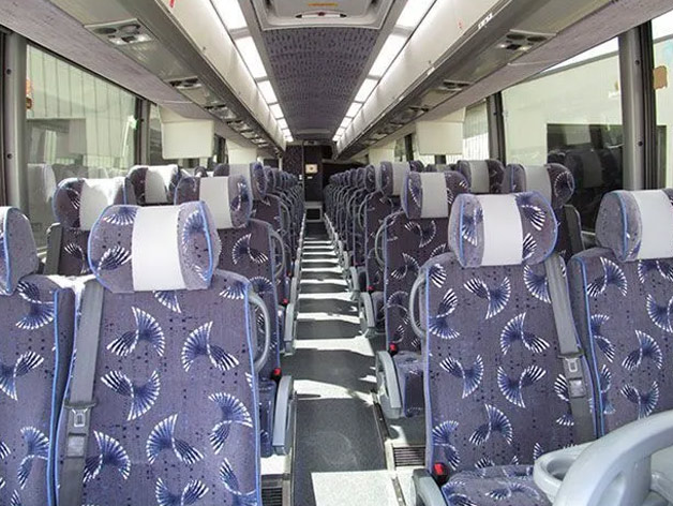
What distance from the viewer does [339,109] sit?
1101 cm

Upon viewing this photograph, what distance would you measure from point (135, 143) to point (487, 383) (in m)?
6.41

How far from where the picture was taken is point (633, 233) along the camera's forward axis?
2262 mm

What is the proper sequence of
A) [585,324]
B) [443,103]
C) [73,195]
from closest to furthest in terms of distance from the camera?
[585,324] < [73,195] < [443,103]

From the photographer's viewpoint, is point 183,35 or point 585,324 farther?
point 183,35

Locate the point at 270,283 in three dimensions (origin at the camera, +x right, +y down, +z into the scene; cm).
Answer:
(-39, 18, 345)

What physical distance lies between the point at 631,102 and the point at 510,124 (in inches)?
124

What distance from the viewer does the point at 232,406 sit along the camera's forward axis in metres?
1.90

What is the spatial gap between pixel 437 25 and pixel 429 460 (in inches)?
160

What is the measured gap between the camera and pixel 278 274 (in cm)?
434

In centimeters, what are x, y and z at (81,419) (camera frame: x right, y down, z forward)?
(-80, 52, 183)

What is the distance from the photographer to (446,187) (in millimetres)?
3775

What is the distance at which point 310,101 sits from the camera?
9891 millimetres

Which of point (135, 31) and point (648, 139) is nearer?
point (135, 31)

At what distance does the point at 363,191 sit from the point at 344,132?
8556 millimetres

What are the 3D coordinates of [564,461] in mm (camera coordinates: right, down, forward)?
(411, 377, 1052)

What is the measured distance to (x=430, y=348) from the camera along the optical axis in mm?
2213

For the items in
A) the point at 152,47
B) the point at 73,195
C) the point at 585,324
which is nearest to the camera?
the point at 585,324

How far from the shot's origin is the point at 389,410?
335cm

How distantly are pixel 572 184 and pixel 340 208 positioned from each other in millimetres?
6103

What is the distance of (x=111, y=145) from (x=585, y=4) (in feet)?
16.6

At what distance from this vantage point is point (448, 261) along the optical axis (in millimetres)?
2277
